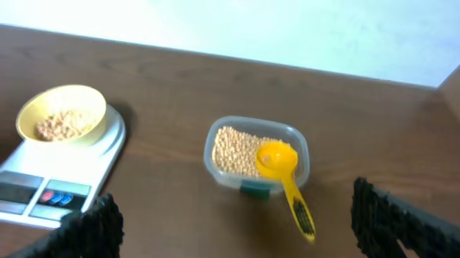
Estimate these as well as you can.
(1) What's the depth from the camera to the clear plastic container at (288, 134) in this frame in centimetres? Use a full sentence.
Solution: The distance between the lens and the clear plastic container at (288, 134) is 39.2cm.
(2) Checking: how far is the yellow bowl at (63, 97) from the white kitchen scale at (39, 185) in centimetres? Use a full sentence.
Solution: In the real scene, the yellow bowl at (63, 97) and the white kitchen scale at (39, 185) are separated by 14.3cm, point to point.
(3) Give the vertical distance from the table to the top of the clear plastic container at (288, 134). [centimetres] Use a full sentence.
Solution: The top of the clear plastic container at (288, 134) is 7.4cm above the table.
